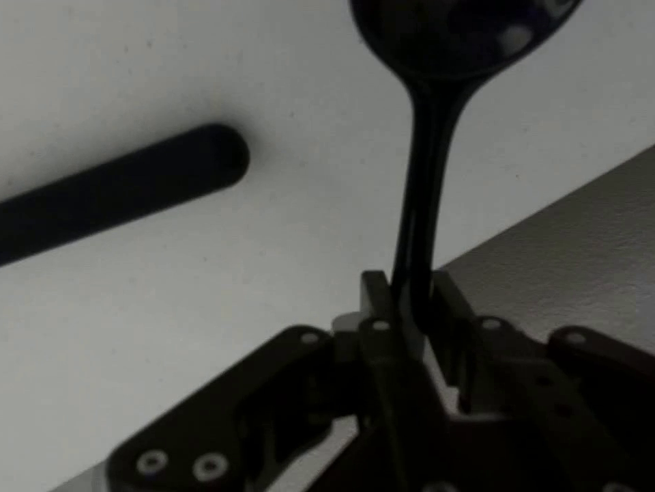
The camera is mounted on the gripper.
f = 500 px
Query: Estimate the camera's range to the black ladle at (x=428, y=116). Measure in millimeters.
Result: 129 millimeters
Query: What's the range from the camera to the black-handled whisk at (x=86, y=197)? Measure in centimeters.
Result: 17.0 centimeters
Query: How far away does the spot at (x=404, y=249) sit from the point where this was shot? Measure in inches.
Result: 6.0 inches
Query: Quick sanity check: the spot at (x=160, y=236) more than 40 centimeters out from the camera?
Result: No
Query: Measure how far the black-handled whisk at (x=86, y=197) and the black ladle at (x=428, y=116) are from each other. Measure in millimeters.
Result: 117 millimeters
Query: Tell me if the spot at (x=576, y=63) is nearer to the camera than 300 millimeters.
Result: Yes
